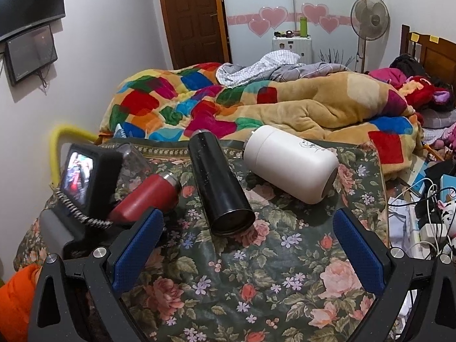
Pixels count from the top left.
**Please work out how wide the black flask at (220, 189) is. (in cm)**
about 6.0 centimeters

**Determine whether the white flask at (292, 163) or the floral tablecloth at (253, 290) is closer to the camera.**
the floral tablecloth

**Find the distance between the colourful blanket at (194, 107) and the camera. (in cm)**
about 74.8 centimeters

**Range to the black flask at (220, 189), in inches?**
about 10.4 inches

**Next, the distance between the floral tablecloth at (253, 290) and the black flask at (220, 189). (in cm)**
about 14.0 centimeters

